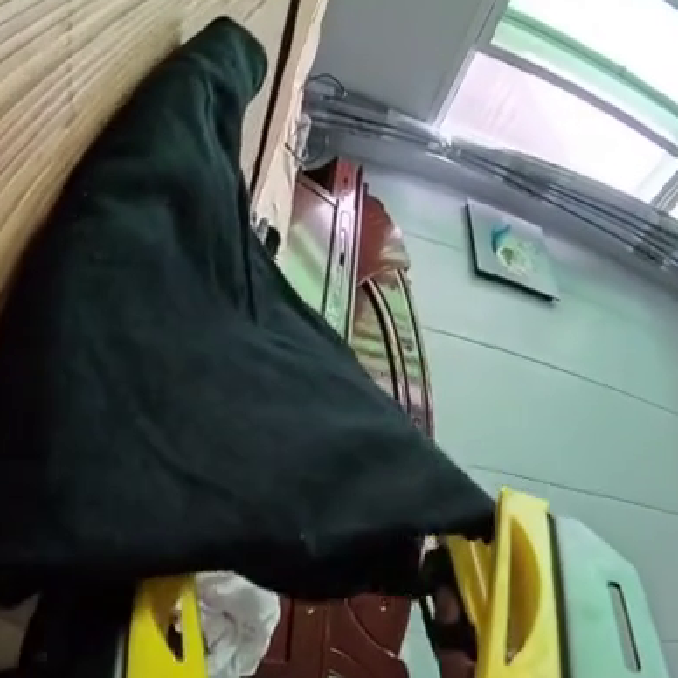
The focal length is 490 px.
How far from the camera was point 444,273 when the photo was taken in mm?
2489

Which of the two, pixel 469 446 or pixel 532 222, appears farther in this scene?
pixel 532 222

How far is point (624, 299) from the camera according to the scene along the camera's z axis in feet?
9.569

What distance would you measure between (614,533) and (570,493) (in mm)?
274

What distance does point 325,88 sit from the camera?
252.1cm

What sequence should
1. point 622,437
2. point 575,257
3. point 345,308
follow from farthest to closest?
point 575,257 → point 622,437 → point 345,308

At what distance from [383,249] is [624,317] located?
1601mm

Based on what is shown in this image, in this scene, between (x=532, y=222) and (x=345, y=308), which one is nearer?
(x=345, y=308)

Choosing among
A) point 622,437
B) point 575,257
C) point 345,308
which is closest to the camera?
point 345,308

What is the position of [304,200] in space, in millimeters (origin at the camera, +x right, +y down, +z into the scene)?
(-141, -595, 2115)

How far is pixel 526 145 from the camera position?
9.553ft

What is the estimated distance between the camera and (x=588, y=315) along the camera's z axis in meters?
2.661

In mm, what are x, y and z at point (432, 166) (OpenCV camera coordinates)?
(533, -1032, 2888)

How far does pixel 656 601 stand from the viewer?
164.0 centimetres

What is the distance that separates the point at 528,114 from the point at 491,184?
48.4cm

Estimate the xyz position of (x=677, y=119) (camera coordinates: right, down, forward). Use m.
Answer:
(2.008, -1.510, 2.583)

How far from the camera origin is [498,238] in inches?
109.40

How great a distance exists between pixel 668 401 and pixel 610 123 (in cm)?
168.6

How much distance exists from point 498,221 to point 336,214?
1202mm

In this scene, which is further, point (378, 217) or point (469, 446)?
point (378, 217)

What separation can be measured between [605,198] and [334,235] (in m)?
1.975

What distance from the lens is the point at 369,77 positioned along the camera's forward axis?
251.9 centimetres

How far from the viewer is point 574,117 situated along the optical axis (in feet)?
8.914
